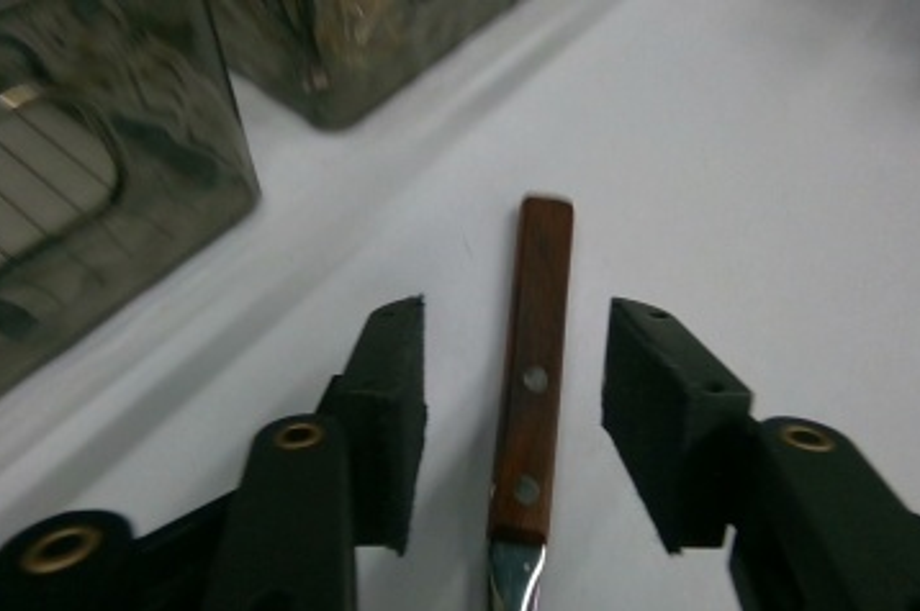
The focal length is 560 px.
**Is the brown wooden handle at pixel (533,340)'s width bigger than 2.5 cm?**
Nope.

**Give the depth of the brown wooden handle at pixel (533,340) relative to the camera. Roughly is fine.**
14 cm.

